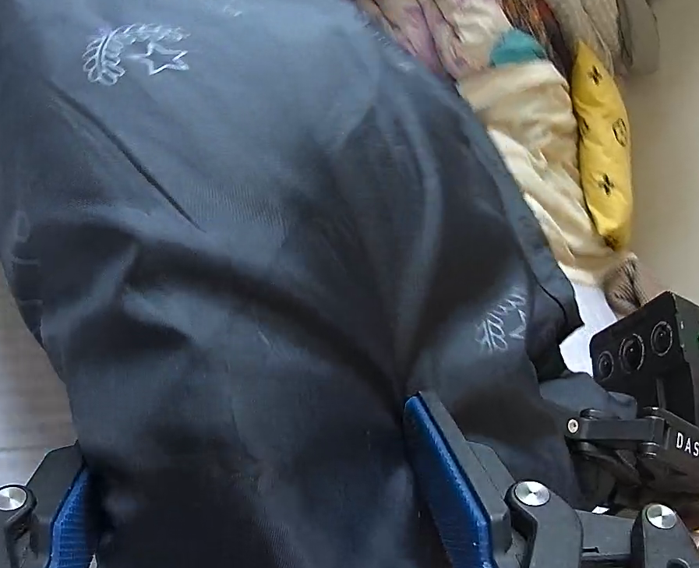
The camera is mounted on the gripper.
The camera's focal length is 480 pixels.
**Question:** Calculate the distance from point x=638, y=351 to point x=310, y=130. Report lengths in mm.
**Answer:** about 246 mm

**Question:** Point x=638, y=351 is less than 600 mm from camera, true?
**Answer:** yes

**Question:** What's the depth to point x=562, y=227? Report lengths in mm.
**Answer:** about 669 mm

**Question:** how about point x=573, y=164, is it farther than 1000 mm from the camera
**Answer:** no

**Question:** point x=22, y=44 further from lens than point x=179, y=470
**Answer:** yes

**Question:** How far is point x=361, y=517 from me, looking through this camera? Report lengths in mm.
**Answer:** about 100 mm

